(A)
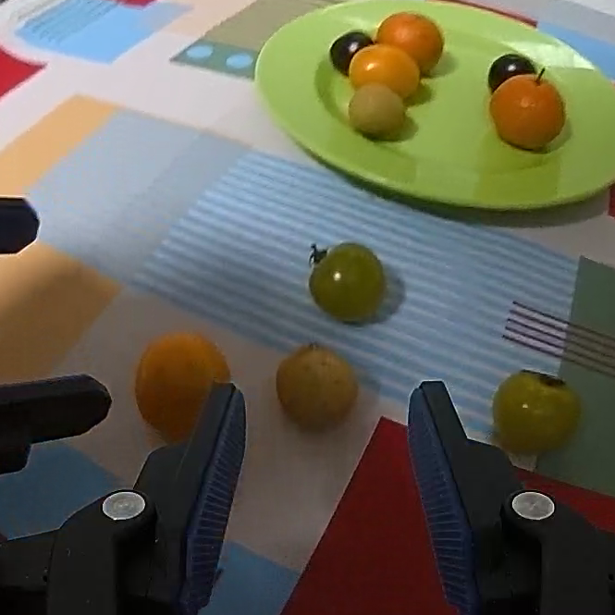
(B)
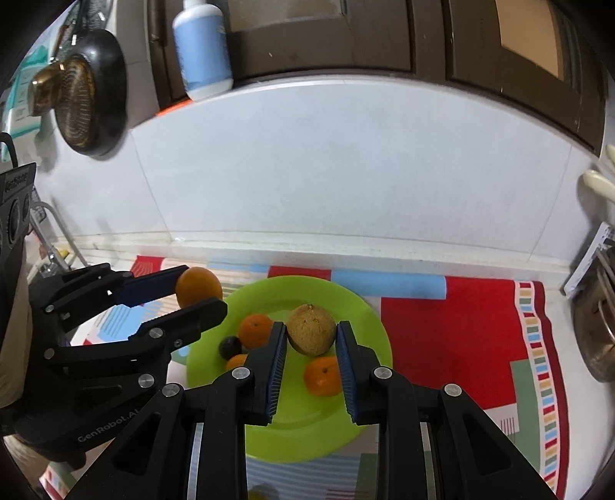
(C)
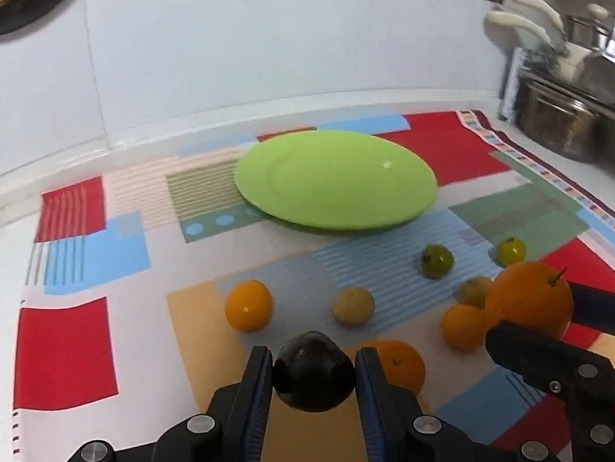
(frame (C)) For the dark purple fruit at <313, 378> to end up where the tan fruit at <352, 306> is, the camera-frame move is 3 centimetres to the right, 1 centimetre up and 13 centimetres forward.
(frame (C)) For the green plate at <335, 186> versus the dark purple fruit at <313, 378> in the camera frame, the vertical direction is up.
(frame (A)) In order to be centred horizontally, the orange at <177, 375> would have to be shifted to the right.
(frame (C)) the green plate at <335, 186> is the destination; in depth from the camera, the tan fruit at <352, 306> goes farther
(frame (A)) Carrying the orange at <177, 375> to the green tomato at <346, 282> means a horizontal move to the right in the frame.
